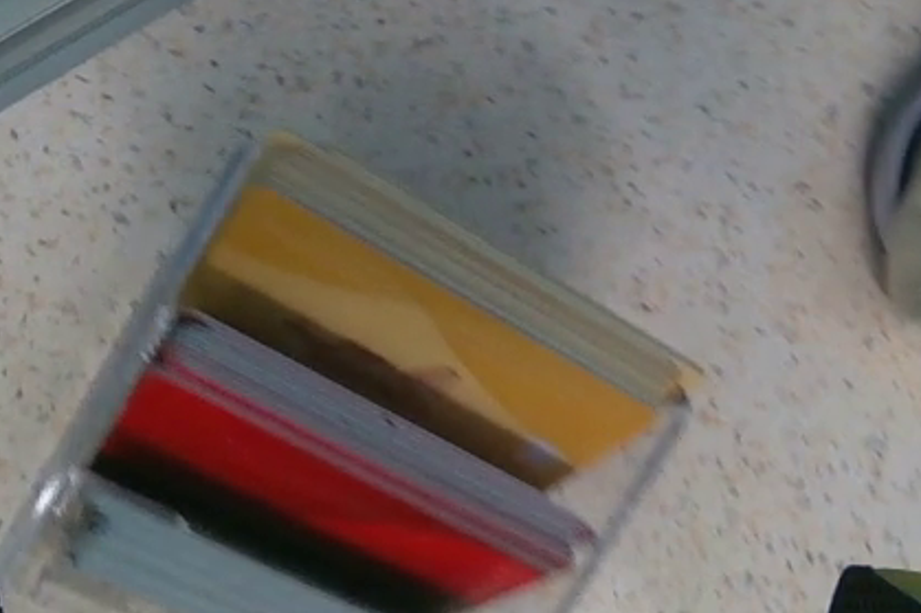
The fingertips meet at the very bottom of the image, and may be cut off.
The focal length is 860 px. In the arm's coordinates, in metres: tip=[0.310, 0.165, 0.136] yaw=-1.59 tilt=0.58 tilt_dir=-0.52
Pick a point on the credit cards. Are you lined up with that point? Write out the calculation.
Credit cards: at (357, 473)
Going straight down, the gripper lands at: (305, 495)
Gap right in the picture: about 0.008 m
Gap up in the picture: about 0.005 m
Picture right, in the arm's axes = (cos(yaw), sin(yaw)) = (cos(-1.59), sin(-1.59)) = (-0.019, -1.000)
Picture up, in the arm's axes = (-sin(yaw), cos(yaw)) = (1.000, -0.019)
Move = gap right * picture right + gap up * picture up = 0.008 * (-0.019, -1.000) + 0.005 * (1.000, -0.019) = (0.005, -0.008) m
Target = tip + move = (0.310, 0.165) + (0.005, -0.008) = (0.315, 0.157) m
Length of the move = sqrt(0.005^2 + (-0.008)^2) = 0.009 m
Lined up (within 0.02 m)? 0.009 < 0.02, so yes
